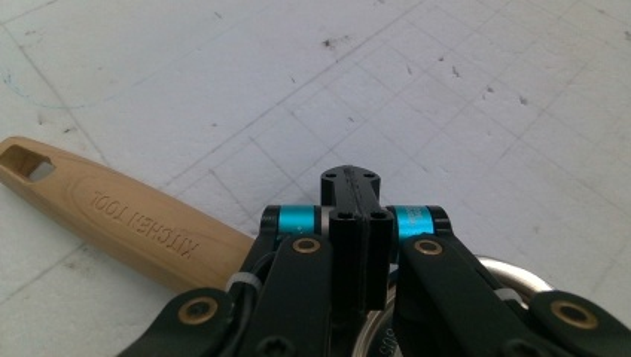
**Question:** Depth reading at the spot at (14, 222)? Roughly is fine. Tell me briefly.
**Answer:** The camera is separated from the spot at (14, 222) by 11 cm.

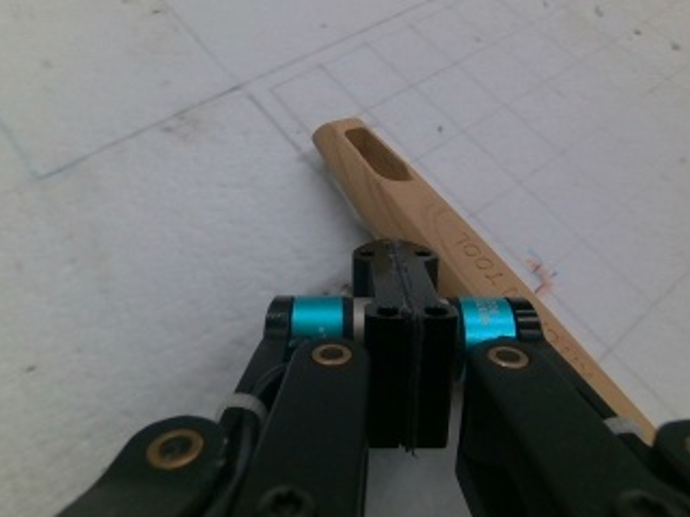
**Question:** Depth reading at the spot at (115, 294)? Roughly is fine. Tell me briefly.
**Answer:** The camera is separated from the spot at (115, 294) by 11 cm.

